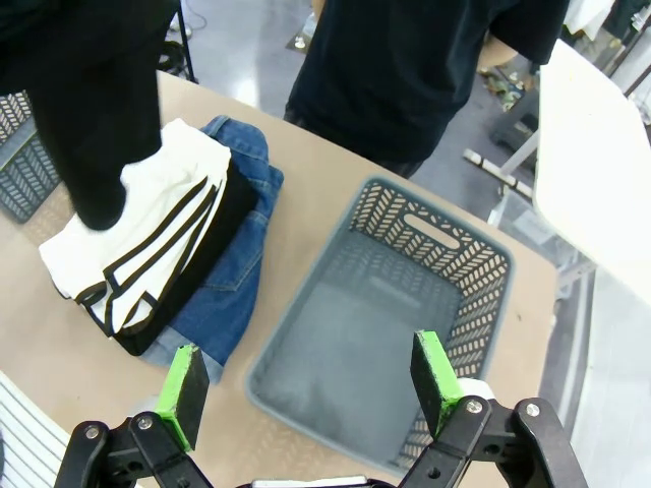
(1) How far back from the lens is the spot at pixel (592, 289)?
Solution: roughly 172.1 centimeters
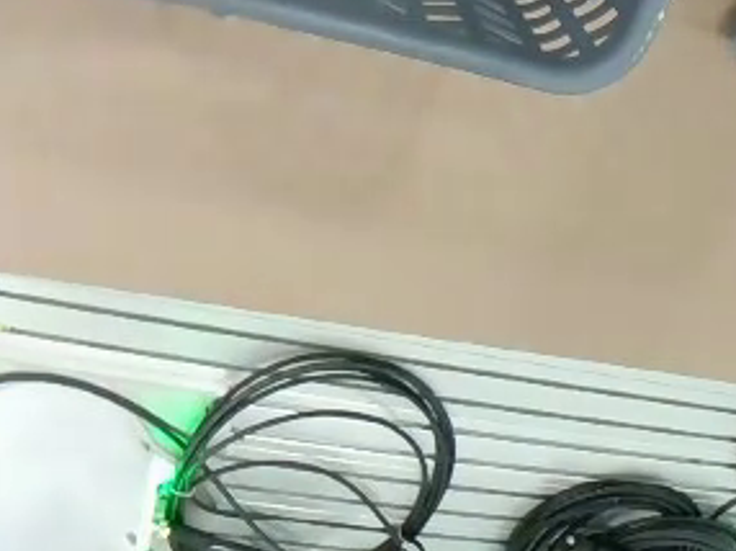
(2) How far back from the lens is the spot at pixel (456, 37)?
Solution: roughly 24.9 centimeters
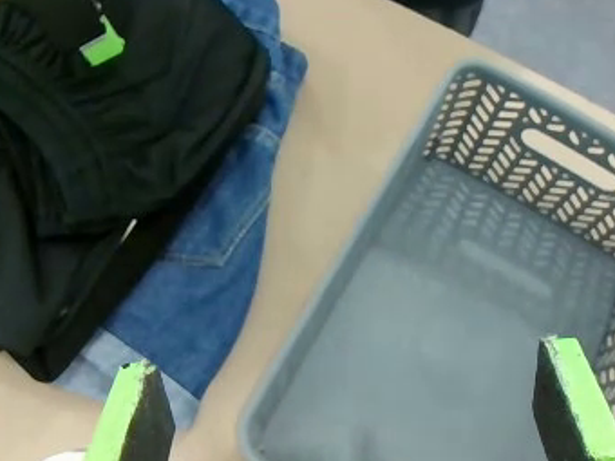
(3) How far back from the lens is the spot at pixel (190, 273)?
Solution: roughly 45.1 centimeters
